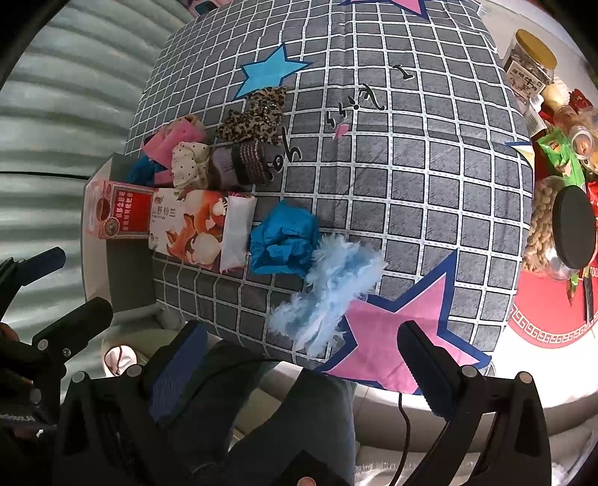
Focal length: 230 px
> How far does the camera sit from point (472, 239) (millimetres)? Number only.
202
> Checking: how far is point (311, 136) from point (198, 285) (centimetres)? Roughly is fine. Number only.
26
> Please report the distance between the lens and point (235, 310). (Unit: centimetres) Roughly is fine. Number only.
30
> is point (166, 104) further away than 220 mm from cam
yes
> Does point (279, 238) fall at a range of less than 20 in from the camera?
yes
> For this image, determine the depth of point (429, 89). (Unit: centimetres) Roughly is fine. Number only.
20
